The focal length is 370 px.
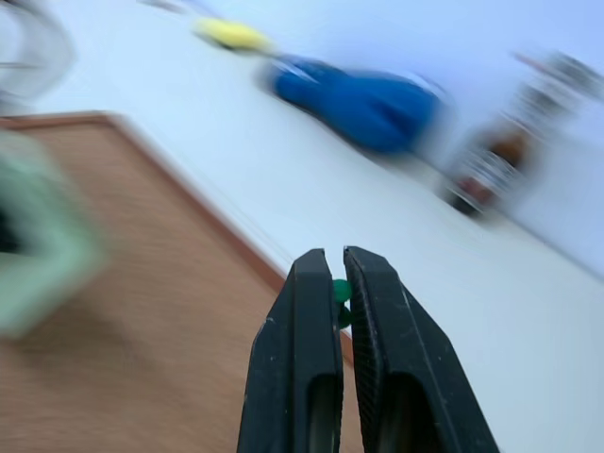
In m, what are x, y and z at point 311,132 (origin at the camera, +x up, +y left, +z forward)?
(0.142, -0.022, 0.562)

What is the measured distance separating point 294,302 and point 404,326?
20 mm

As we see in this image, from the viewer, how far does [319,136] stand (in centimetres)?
56.1

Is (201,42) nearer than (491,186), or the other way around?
(491,186)

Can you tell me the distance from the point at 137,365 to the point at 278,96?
0.515 m

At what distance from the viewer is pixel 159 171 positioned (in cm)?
32.6

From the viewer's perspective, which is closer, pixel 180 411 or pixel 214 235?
pixel 180 411

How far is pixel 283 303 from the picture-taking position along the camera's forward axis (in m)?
0.074

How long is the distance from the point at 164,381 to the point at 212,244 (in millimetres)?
112

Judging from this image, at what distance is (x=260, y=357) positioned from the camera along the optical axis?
0.209ft

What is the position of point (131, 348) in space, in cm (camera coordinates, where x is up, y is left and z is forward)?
(-6.6, 8.9, 19.9)

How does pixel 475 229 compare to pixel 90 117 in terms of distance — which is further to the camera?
pixel 475 229

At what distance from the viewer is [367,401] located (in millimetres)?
65

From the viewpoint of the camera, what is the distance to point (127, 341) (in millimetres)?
201

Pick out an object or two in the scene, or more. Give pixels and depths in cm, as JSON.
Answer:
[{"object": "green pushpin", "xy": [342, 292], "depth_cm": 8.2}]

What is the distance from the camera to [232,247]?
28.7cm

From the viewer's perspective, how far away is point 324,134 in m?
0.575
